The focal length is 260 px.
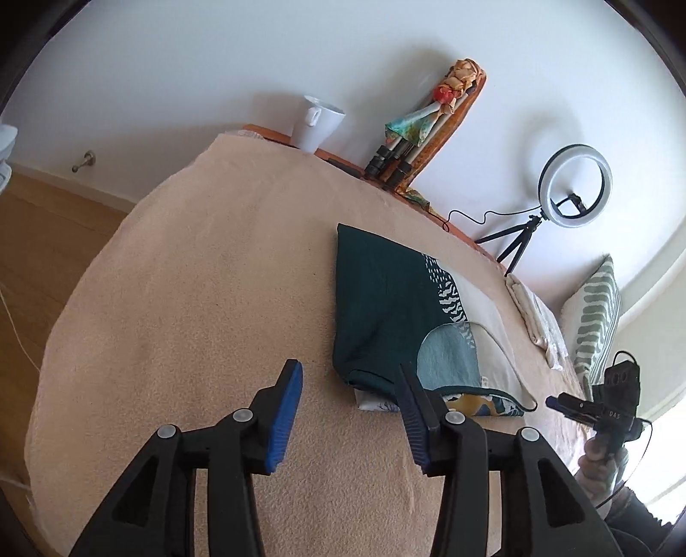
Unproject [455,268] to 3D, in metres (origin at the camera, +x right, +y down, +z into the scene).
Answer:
(0.186, -0.048, 0.415)

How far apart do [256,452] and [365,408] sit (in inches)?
4.63

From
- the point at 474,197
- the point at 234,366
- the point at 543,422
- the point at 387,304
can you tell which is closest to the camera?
the point at 234,366

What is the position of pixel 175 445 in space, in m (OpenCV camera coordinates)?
(-0.052, 0.046, 0.058)

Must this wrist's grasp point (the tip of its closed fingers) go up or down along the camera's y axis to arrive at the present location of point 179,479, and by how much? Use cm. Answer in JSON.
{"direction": "down", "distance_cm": 1.8}

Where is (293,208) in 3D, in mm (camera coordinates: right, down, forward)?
(-57, -96, 273)

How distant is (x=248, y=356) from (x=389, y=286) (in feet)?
0.489

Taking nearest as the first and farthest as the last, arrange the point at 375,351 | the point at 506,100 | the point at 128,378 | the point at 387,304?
the point at 128,378, the point at 375,351, the point at 387,304, the point at 506,100

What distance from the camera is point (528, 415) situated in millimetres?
281

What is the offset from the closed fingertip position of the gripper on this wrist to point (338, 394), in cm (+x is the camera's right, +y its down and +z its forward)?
(-0.5, 3.2, 4.0)

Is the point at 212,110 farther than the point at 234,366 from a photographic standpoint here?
Yes

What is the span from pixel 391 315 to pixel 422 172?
433mm

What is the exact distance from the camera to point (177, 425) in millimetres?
105

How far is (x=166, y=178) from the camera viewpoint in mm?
482

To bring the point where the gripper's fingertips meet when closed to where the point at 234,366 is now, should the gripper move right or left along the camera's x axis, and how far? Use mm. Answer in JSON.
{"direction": "left", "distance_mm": 66}

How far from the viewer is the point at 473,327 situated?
276mm

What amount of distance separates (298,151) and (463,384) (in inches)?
15.94

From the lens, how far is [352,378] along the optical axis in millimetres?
163

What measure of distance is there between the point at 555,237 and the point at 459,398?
783 millimetres

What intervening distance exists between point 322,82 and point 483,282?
49.5 centimetres

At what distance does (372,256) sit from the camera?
27.0 centimetres

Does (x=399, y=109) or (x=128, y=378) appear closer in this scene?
(x=128, y=378)

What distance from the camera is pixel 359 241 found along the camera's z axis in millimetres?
280

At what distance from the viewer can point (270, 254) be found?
215 millimetres

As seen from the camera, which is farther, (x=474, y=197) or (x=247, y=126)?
(x=474, y=197)

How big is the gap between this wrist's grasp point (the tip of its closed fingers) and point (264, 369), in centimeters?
5.6

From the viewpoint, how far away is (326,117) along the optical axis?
360 mm
